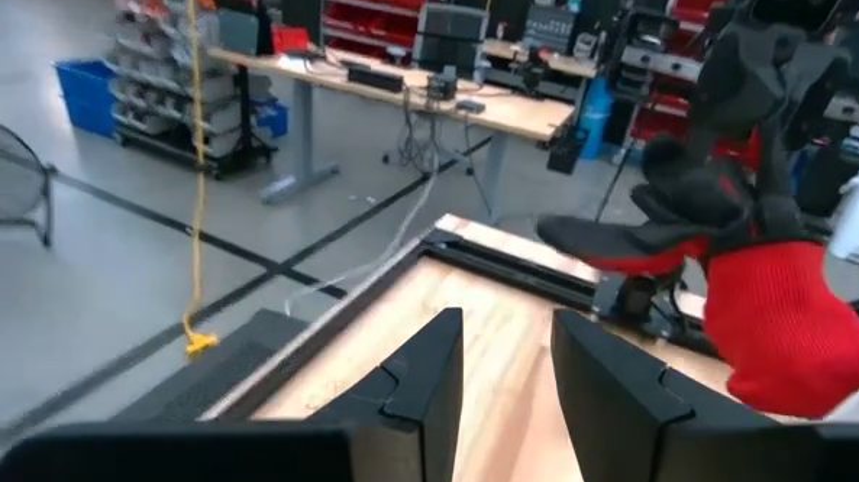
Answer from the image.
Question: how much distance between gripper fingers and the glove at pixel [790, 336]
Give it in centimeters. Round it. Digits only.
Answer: 17

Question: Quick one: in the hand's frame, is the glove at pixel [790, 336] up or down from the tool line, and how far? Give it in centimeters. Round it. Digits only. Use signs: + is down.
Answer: 5

